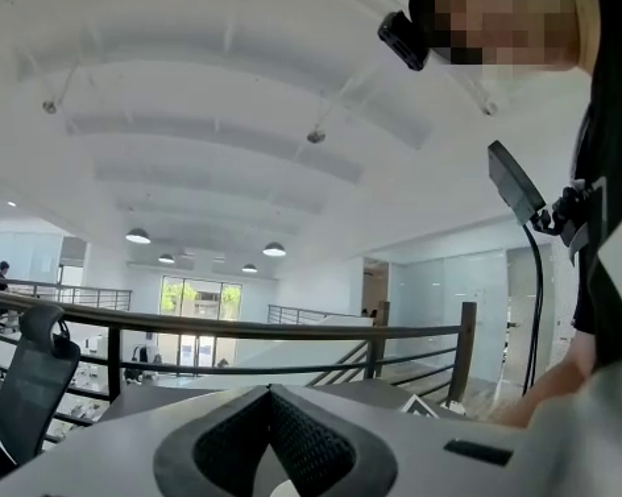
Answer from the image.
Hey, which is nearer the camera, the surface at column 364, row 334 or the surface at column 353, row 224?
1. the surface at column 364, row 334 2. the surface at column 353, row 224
1

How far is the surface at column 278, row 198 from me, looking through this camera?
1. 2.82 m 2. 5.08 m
2

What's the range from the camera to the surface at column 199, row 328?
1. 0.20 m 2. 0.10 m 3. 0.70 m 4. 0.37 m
3

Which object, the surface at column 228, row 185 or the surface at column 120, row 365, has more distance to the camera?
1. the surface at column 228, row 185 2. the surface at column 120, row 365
1

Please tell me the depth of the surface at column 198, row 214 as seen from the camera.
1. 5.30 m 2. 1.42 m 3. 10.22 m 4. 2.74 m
1

